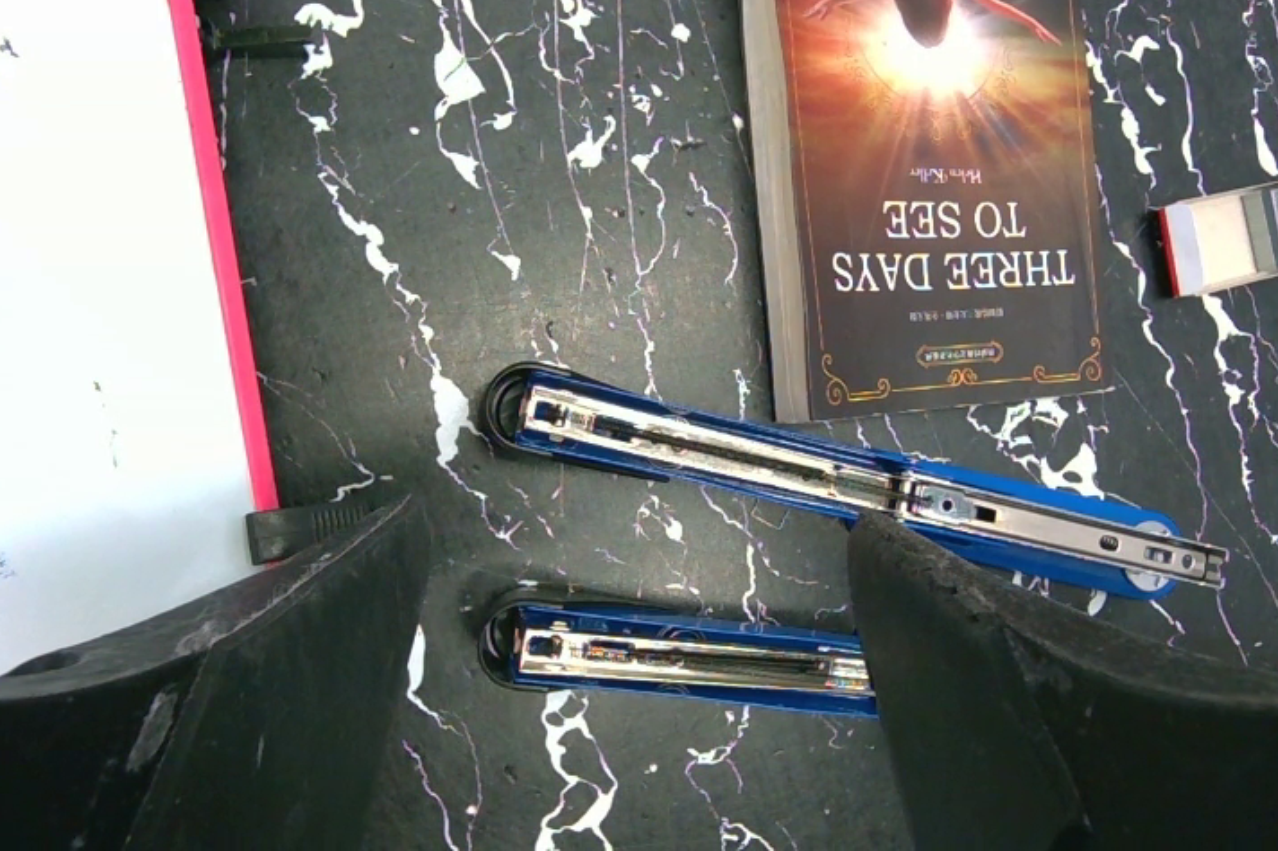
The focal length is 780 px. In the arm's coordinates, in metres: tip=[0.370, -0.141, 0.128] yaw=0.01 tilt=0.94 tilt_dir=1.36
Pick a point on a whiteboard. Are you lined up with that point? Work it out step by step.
Whiteboard: at (74, 478)
Going straight down, the gripper lands at: (543, 491)
Error right in the image ≈ -0.111 m
Error up in the image ≈ 0.008 m
Image right, in the arm's axes = (cos(yaw), sin(yaw)) = (cos(0.01), sin(0.01)) = (1.000, 0.010)
Image up, in the arm's axes = (-sin(yaw), cos(yaw)) = (-0.010, 1.000)
Move = error right × image right + error up × image up = -0.111 × (1.000, 0.010) + 0.008 × (-0.010, 1.000) = (-0.111, 0.007) m
Goal = tip + move = (0.370, -0.141) + (-0.111, 0.007) = (0.259, -0.134) m
Length of the move = √((-0.111)² + 0.007²) = 0.111 m
Lined up (within 0.02 m)? 0.111 ≥ 0.02, so no
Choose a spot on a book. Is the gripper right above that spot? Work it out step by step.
Book: at (919, 105)
Going straight down, the gripper lands at: (543, 491)
Error right in the image ≈ 0.134 m
Error up in the image ≈ 0.139 m
Image right, in the arm's axes = (cos(yaw), sin(yaw)) = (cos(0.01), sin(0.01)) = (1.000, 0.010)
Image up, in the arm's axes = (-sin(yaw), cos(yaw)) = (-0.010, 1.000)
Move = error right × image right + error up × image up = 0.134 × (1.000, 0.010) + 0.139 × (-0.010, 1.000) = (0.133, 0.140) m
Goal = tip + move = (0.370, -0.141) + (0.133, 0.140) = (0.503, -0.001) m
Length of the move = √(0.133² + 0.140²) = 0.193 m
Lined up (within 0.02 m)? 0.193 ≥ 0.02, so no
